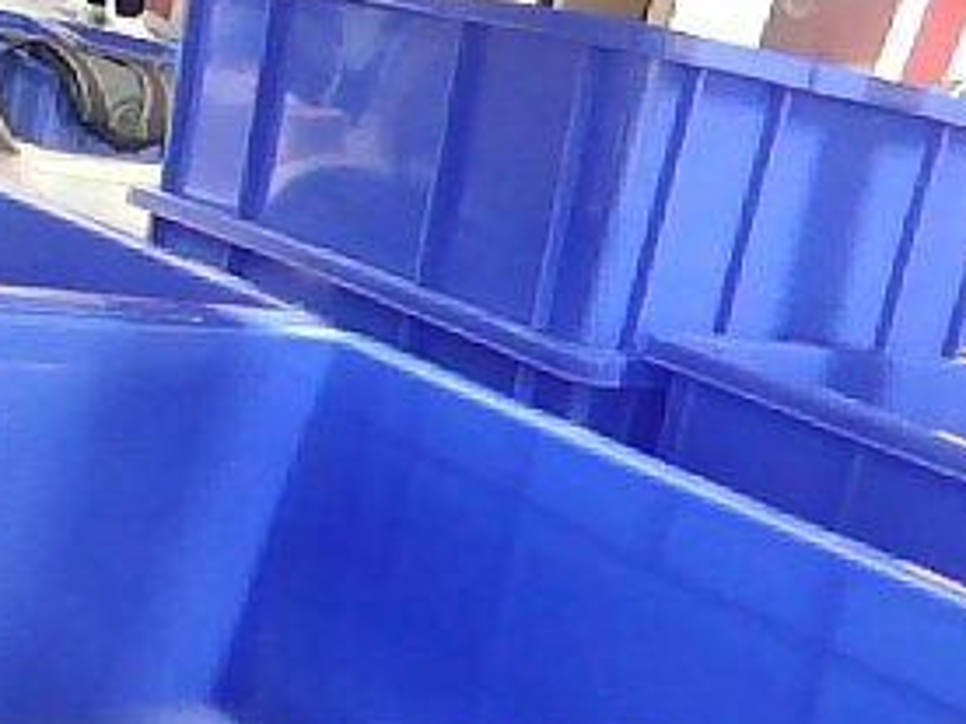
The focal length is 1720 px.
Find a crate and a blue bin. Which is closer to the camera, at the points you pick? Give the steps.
Crate: pixel (593, 180), depth ≈ 83.1 cm
Blue bin: pixel (204, 536), depth ≈ 68.1 cm
Comparison: 68.1 < 83.1
Closer: blue bin
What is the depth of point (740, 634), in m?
0.536
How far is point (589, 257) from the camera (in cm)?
84.7
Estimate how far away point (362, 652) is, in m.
0.659
